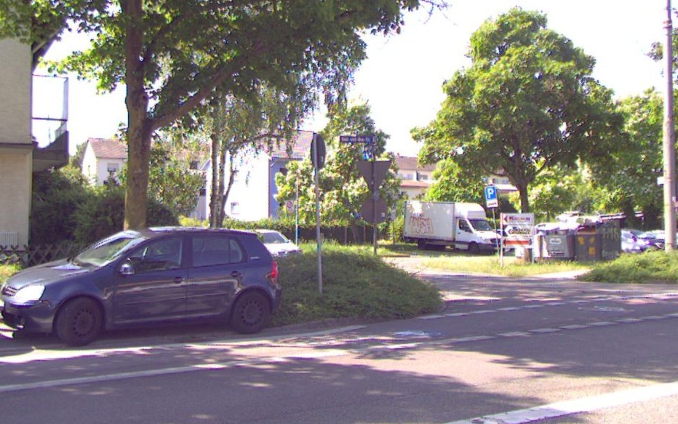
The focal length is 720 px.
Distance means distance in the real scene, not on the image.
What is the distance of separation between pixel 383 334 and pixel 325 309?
2.19 metres

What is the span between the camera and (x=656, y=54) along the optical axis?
953 inches

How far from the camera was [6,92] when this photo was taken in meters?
17.2

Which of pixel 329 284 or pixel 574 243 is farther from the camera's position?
pixel 574 243

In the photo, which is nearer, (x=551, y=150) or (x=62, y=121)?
(x=62, y=121)

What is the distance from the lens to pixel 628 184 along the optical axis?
63690 mm

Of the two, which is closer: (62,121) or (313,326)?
(313,326)

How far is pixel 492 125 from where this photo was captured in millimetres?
28636

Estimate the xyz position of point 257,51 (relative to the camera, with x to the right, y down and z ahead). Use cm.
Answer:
(-135, -254, 1173)

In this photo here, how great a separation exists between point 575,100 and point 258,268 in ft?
72.6

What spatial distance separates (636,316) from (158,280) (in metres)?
7.33

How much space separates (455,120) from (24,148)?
17.1 m

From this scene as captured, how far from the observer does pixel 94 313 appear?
915 cm

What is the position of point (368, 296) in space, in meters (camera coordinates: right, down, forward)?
(0.47, 1.38, 12.34)

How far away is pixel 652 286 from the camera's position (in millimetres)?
17866

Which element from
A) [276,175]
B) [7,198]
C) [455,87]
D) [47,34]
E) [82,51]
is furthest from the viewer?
[276,175]

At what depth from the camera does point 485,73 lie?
1070 inches

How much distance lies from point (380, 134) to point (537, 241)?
14.3 meters

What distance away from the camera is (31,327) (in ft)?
31.2

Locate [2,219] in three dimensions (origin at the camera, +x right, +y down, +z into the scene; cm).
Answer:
(-850, 19, 1714)

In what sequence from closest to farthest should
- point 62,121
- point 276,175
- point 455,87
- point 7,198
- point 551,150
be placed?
point 7,198 < point 62,121 < point 455,87 < point 551,150 < point 276,175

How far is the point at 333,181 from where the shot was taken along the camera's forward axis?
4917 cm

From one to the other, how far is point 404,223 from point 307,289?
3811cm
